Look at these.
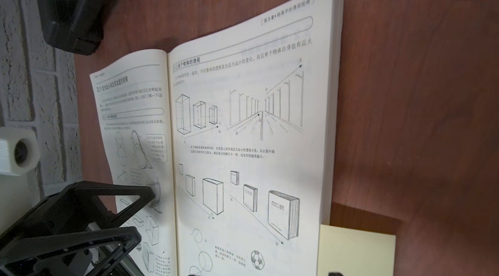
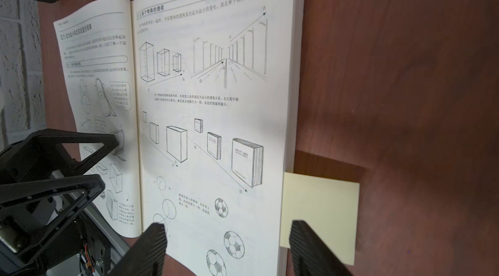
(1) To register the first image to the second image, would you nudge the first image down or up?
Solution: up
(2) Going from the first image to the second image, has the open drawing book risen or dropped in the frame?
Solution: risen
